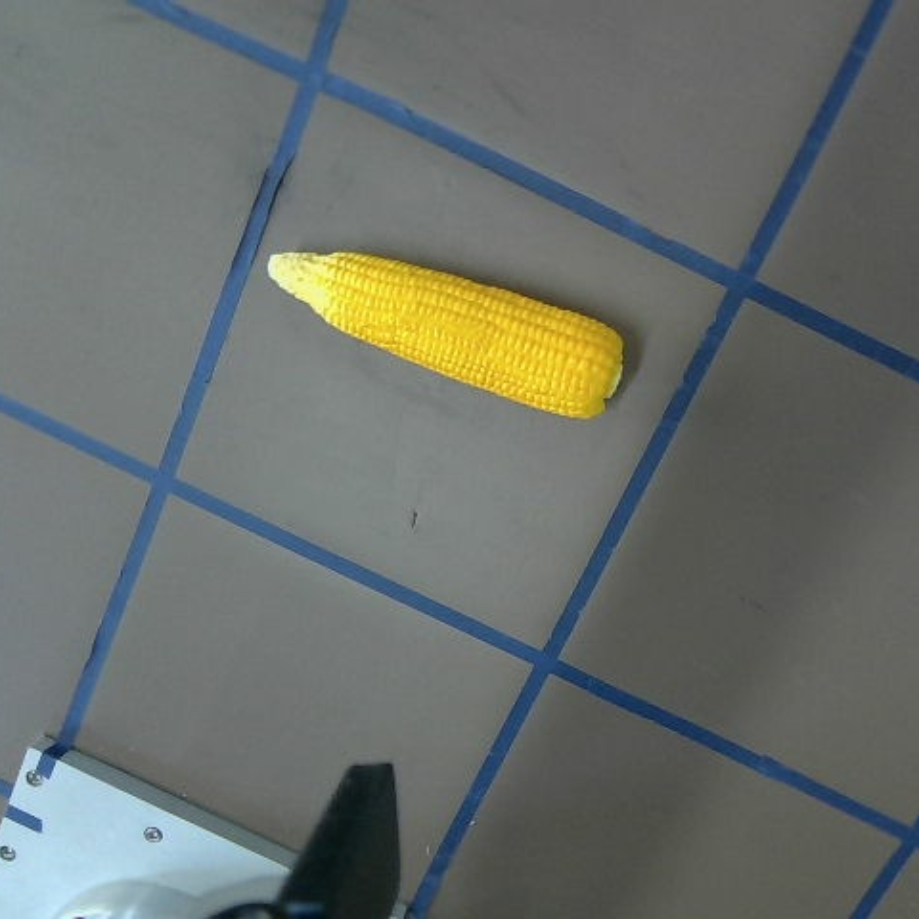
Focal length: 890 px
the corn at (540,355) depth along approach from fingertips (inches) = 11
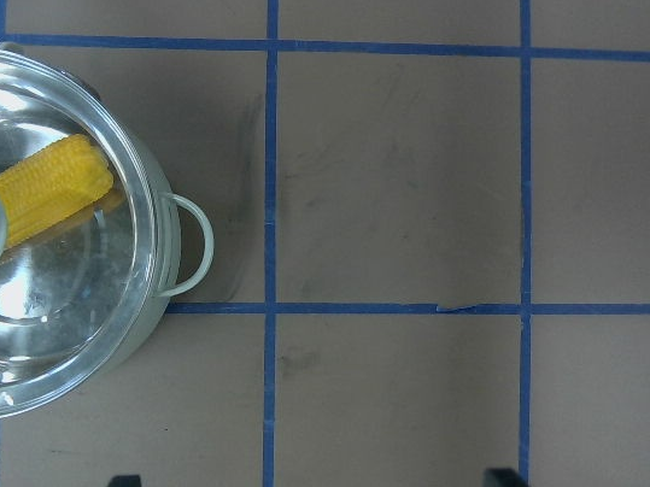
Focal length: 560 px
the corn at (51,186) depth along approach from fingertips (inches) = 10
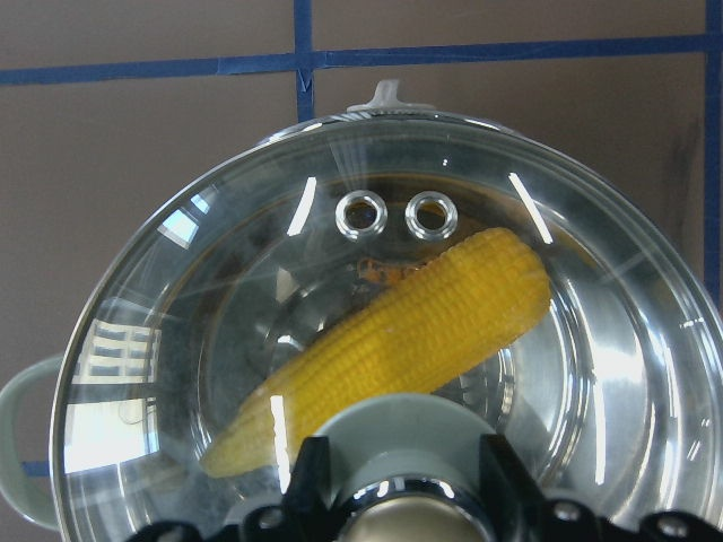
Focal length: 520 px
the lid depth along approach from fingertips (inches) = 3
